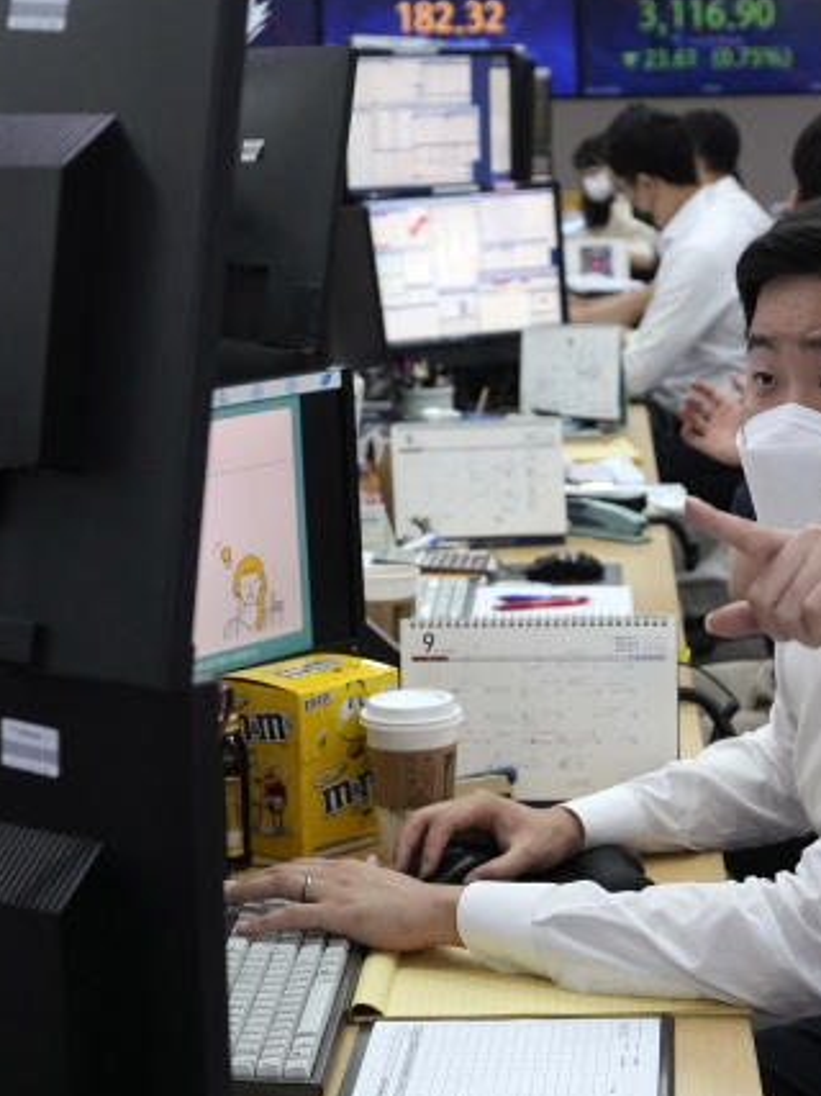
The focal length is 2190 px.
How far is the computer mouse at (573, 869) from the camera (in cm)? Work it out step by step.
Edges: (439, 860), (646, 870)
True span ≈ 17.7 cm
Span in the image = √((646 - 439)² + (870 - 860)²) = 207 px
Depth = focal length · true span / span in the image = 2190 · 17.7 / 207 = 187.3 cm
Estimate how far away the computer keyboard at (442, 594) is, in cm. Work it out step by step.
Edges: (414, 597), (477, 597)
True span ≈ 7.8 cm
Span in the image = 477 - 414 = 63 px
Depth = focal length · true span / span in the image = 2190 · 7.8 / 63 = 271.1 cm
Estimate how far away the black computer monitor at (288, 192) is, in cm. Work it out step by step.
Edges: (300, 46), (272, 374)
True span ≈ 35.2 cm
Span in the image = √((300 - 272)² + (374 - 46)²) = 329 px
Depth = focal length · true span / span in the image = 2190 · 35.2 / 329 = 234.3 cm
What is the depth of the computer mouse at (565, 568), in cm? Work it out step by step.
Edges: (525, 570), (606, 568)
True span ≈ 10.8 cm
Span in the image = √((606 - 525)² + (570 - 568)²) = 81 px
Depth = focal length · true span / span in the image = 2190 · 10.8 / 81 = 292.0 cm
